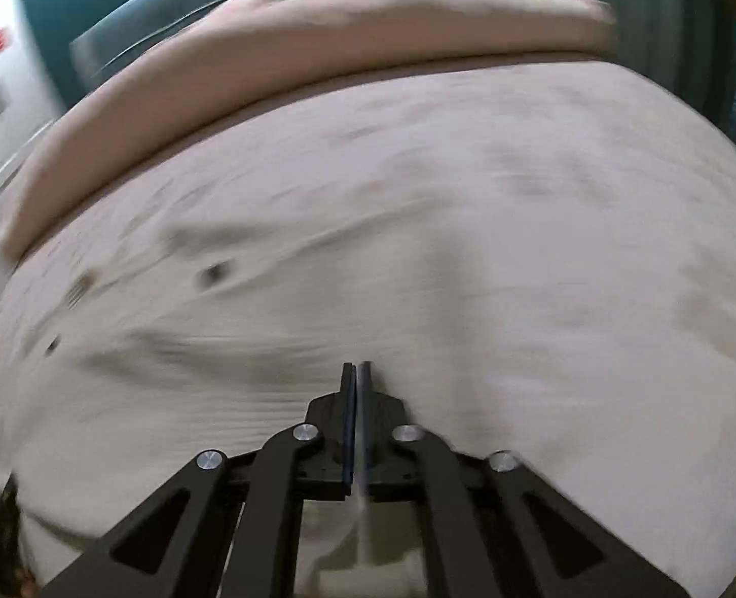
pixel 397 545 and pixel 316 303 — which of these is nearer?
pixel 397 545

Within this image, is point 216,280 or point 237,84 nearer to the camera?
point 216,280

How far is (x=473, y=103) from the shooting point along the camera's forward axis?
301 millimetres

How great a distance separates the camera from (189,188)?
0.970 feet

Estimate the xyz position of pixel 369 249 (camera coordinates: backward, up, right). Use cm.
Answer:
(-19.1, 3.0, 0.1)

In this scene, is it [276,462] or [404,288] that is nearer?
[276,462]

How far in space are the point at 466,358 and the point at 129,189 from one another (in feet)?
1.682

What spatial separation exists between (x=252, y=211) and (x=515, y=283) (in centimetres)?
20.4

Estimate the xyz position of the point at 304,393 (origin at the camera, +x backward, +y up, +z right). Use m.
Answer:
(-0.144, -0.045, -0.030)

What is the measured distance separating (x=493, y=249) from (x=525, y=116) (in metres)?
0.221

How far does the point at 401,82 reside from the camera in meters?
0.375

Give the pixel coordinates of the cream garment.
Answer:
(309, 326)

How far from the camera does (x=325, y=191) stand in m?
0.234

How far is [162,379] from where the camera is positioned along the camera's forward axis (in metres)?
0.159

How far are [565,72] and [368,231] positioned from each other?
0.570 meters

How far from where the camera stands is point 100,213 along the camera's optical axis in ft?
1.145

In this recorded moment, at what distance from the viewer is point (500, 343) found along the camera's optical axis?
142mm

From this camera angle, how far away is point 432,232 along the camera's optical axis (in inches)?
7.49
